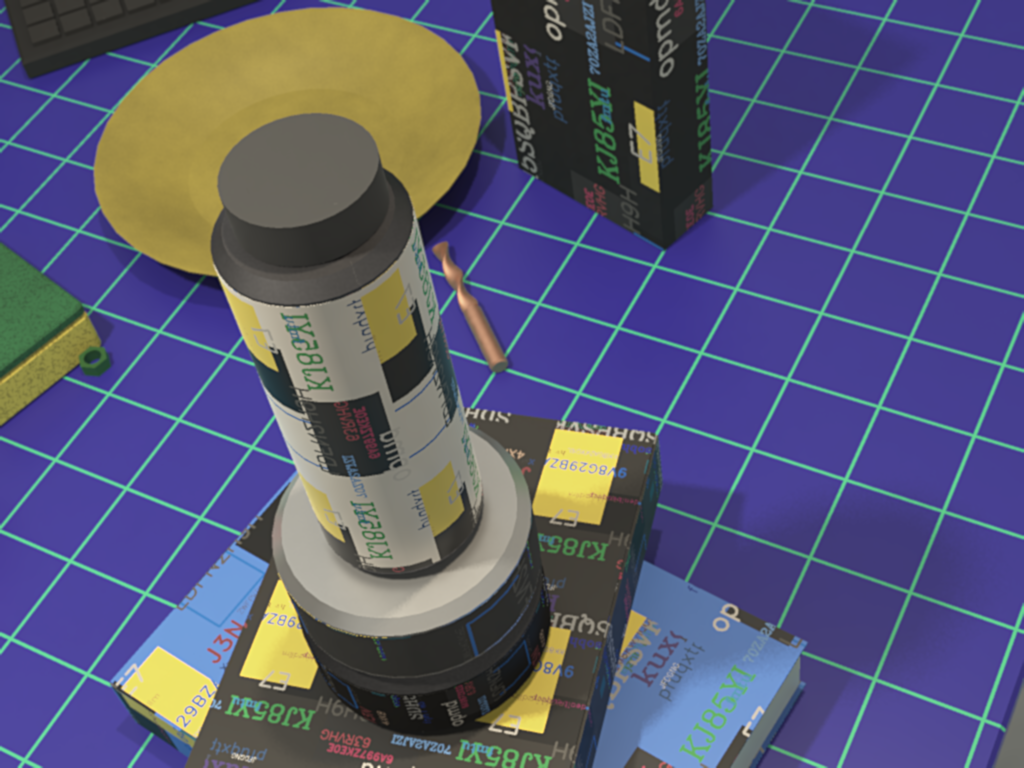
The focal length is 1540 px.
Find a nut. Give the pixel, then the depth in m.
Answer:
[92,356], 0.738 m

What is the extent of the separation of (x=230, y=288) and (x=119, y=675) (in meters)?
0.26

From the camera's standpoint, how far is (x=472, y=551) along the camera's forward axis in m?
0.48

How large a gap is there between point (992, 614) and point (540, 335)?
238mm

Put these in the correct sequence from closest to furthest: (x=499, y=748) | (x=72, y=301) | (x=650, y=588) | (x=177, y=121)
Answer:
(x=499, y=748) < (x=650, y=588) < (x=72, y=301) < (x=177, y=121)

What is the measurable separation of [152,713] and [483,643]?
161mm

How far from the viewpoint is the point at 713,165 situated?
0.77m

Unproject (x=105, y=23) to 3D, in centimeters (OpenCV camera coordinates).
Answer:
(-23.4, -20.8, 88.6)

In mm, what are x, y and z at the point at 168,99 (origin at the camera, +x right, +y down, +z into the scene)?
(-186, -154, 830)

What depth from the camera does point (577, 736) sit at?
514 millimetres

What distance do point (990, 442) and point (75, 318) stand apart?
0.42 meters

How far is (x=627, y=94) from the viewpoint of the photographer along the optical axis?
673 millimetres

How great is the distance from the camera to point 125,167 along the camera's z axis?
0.80 metres

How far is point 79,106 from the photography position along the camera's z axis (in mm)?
863

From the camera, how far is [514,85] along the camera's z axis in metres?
0.74

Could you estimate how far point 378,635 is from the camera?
47.1 centimetres

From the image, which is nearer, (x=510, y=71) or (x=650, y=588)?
(x=650, y=588)

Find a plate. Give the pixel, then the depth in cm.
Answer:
(268, 83), 84.3 cm

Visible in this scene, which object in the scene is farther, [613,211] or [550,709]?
[613,211]
